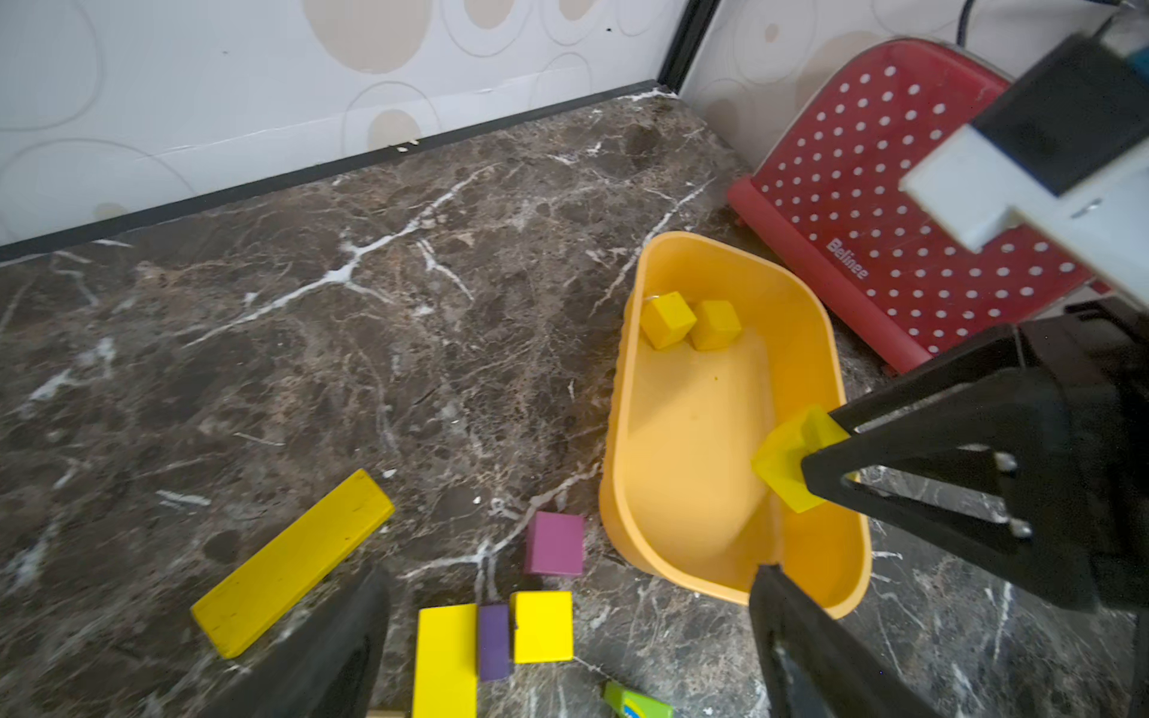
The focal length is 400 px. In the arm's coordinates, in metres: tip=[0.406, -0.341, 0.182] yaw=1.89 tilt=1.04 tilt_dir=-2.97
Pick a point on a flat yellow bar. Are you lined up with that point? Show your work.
Flat yellow bar: at (291, 560)
Going straight down, the gripper lands at: (505, 607)
Error right in the picture ≈ -0.110 m
Error up in the picture ≈ 0.020 m
Picture right, in the arm's axes = (cos(yaw), sin(yaw)) = (cos(1.89), sin(1.89)) = (-0.314, 0.949)
Picture up, in the arm's axes = (-sin(yaw), cos(yaw)) = (-0.949, -0.314)
Move = error right × picture right + error up × picture up = -0.110 × (-0.314, 0.949) + 0.020 × (-0.949, -0.314) = (0.016, -0.111) m
Target = tip + move = (0.406, -0.341) + (0.016, -0.111) = (0.422, -0.452) m
Length of the move = √(0.016² + (-0.111)²) = 0.112 m
Lined up (within 0.02 m)? 0.112 ≥ 0.02, so no
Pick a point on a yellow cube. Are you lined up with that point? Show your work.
Yellow cube: at (543, 626)
Going straight down, the gripper lands at: (505, 607)
Error right in the picture ≈ 0.020 m
Error up in the picture ≈ -0.008 m
Picture right, in the arm's axes = (cos(yaw), sin(yaw)) = (cos(1.89), sin(1.89)) = (-0.314, 0.949)
Picture up, in the arm's axes = (-sin(yaw), cos(yaw)) = (-0.949, -0.314)
Move = error right × picture right + error up × picture up = 0.020 × (-0.314, 0.949) + (-0.008) × (-0.949, -0.314) = (0.001, 0.021) m
Target = tip + move = (0.406, -0.341) + (0.001, 0.021) = (0.407, -0.320) m
Length of the move = √(0.001² + 0.021²) = 0.021 m
Lined up (within 0.02 m)? 0.021 ≥ 0.02, so no
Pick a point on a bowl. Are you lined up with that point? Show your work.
Bowl: at (621, 436)
Going straight down, the gripper lands at: (505, 607)
Error right in the picture ≈ 0.055 m
Error up in the picture ≈ 0.078 m
Picture right, in the arm's axes = (cos(yaw), sin(yaw)) = (cos(1.89), sin(1.89)) = (-0.314, 0.949)
Picture up, in the arm's axes = (-sin(yaw), cos(yaw)) = (-0.949, -0.314)
Move = error right × picture right + error up × picture up = 0.055 × (-0.314, 0.949) + 0.078 × (-0.949, -0.314) = (-0.091, 0.028) m
Target = tip + move = (0.406, -0.341) + (-0.091, 0.028) = (0.315, -0.313) m
Length of the move = √((-0.091)² + 0.028²) = 0.095 m
Lined up (within 0.02 m)? 0.095 ≥ 0.02, so no
